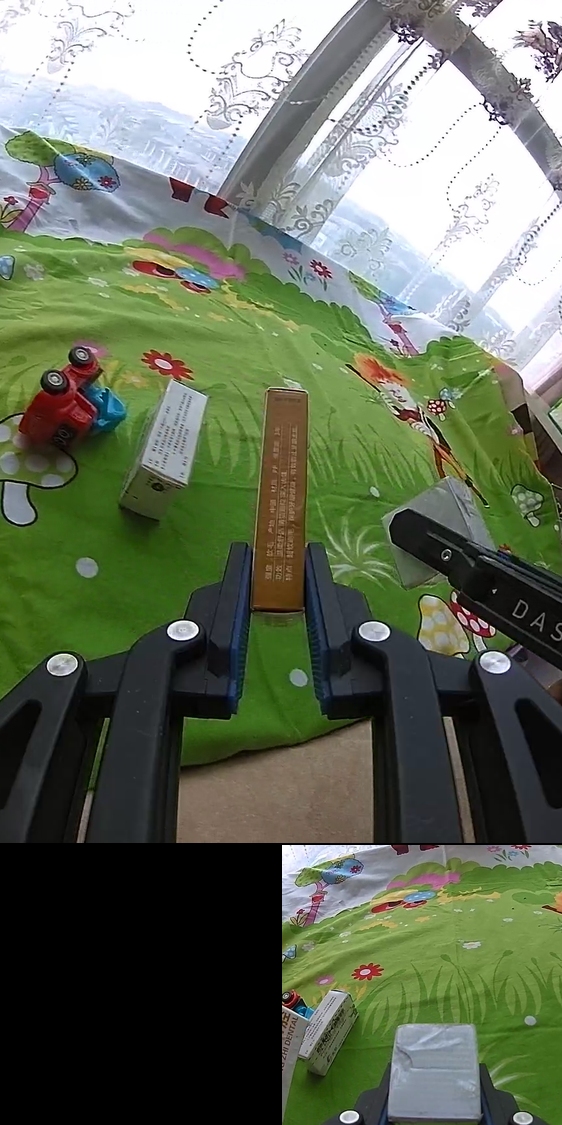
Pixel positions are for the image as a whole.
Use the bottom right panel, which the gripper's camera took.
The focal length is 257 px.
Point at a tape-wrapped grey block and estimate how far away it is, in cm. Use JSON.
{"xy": [434, 1072], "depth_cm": 9.1}
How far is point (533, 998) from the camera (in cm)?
22.4
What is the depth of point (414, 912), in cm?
38.0
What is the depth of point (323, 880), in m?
0.488
